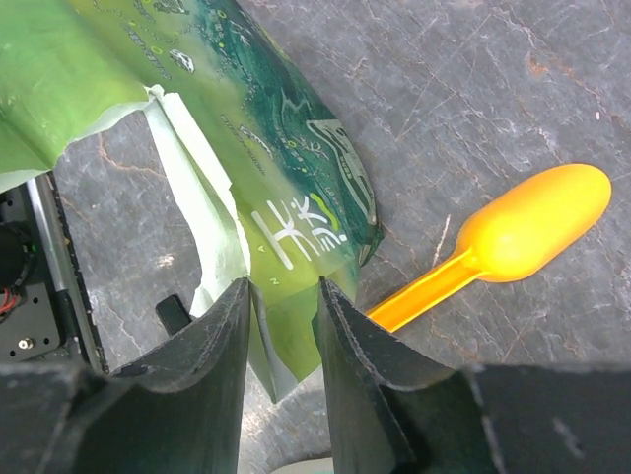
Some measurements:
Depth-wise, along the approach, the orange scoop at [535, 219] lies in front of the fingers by 0.115 m.
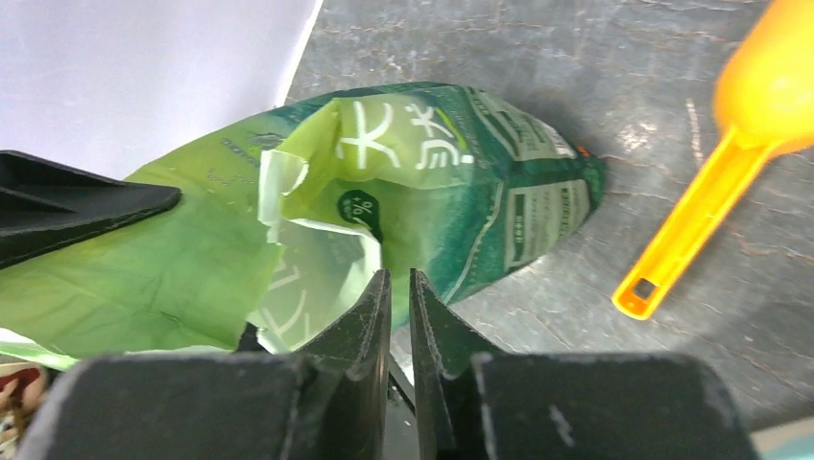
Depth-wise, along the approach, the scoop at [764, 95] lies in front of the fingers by 0.093 m.
